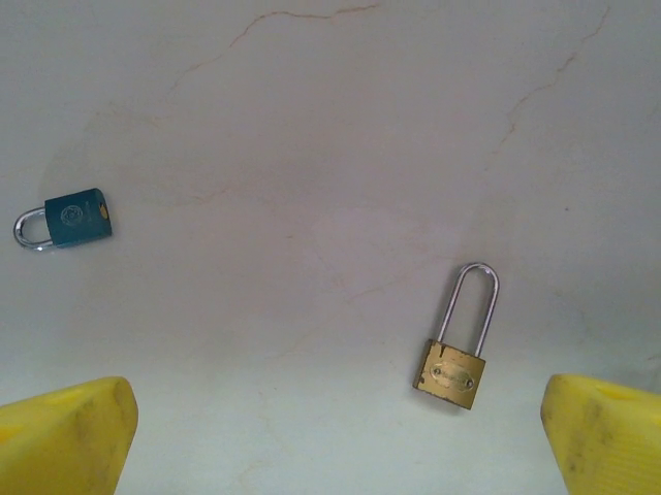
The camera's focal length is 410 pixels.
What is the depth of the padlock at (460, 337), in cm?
21.5
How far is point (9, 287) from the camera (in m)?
0.195
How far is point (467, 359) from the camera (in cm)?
20.2
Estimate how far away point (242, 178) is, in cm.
21.5
